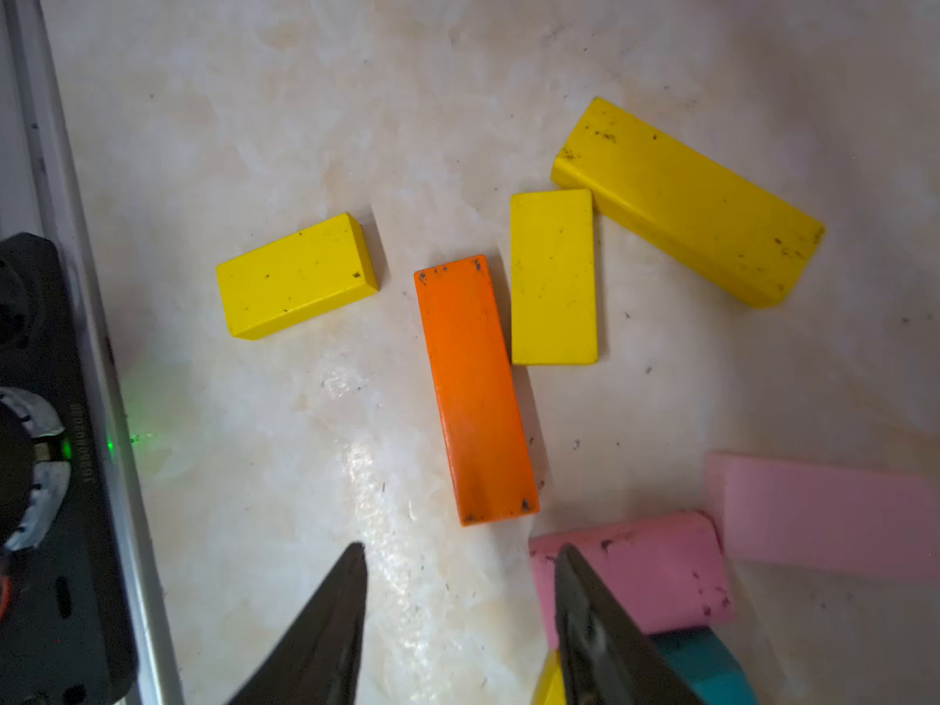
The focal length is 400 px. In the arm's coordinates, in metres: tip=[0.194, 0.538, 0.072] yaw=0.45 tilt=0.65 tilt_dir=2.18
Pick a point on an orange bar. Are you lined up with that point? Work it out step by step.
Orange bar: pixel (487, 451)
Spot straight below the gripper: (469, 524)
Gap right in the picture ≈ 0.006 m
Gap up in the picture ≈ 0.025 m
Picture right, in the arm's axes = (cos(yaw), sin(yaw)) = (cos(0.45), sin(0.45)) = (0.900, 0.435)
Picture up, in the arm's axes = (-sin(yaw), cos(yaw)) = (-0.435, 0.900)
Move = gap right × picture right + gap up × picture up = 0.006 × (0.900, 0.435) + 0.025 × (-0.435, 0.900) = (-0.005, 0.025) m
Goal = tip + move = (0.194, 0.538) + (-0.005, 0.025) = (0.189, 0.563) m
Length of the move = √((-0.005)² + 0.025²) = 0.025 m
Lined up (within 0.02 m)? 0.025 ≥ 0.02, so no
